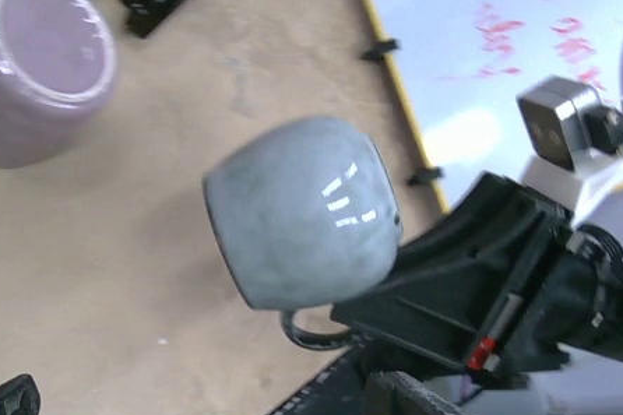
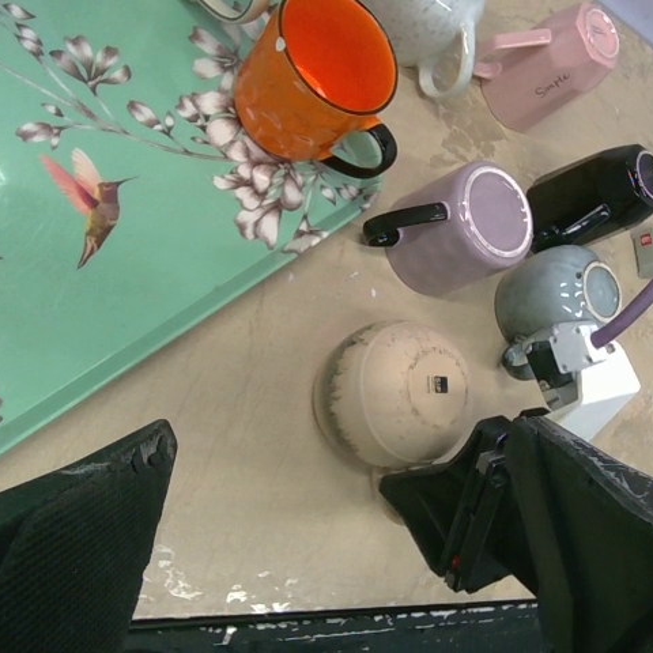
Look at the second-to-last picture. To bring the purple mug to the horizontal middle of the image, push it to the right.
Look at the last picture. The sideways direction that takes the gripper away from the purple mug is left.
